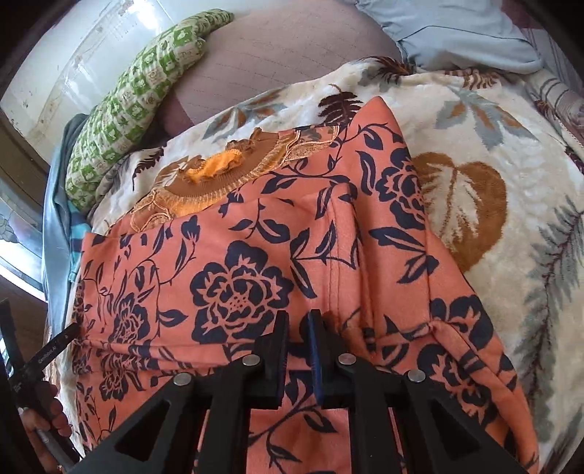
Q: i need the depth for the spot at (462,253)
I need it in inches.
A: 5 inches from the camera.
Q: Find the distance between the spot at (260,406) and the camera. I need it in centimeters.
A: The spot at (260,406) sits about 7 centimeters away.
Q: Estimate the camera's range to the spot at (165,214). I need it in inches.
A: Roughly 9 inches.
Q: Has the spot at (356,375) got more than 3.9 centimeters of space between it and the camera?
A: Yes
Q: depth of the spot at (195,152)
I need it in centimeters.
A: 32 centimeters from the camera.
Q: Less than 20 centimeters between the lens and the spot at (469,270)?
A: Yes
